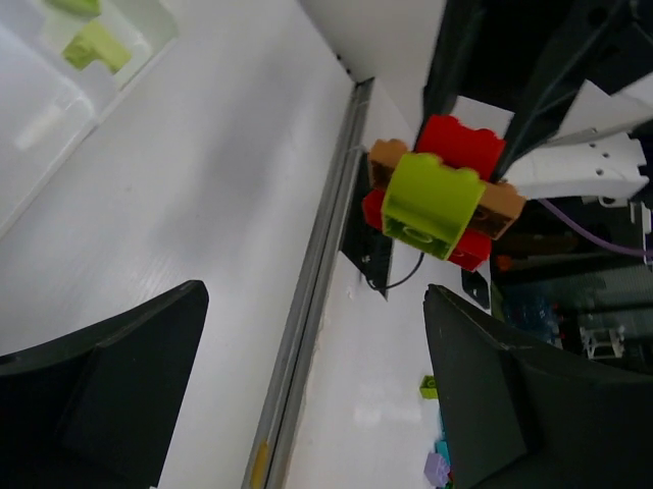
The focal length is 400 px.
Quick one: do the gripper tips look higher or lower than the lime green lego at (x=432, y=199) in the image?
lower
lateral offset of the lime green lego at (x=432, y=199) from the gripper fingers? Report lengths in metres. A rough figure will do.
0.04 m right
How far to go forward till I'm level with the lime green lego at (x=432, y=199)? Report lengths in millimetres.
25 mm
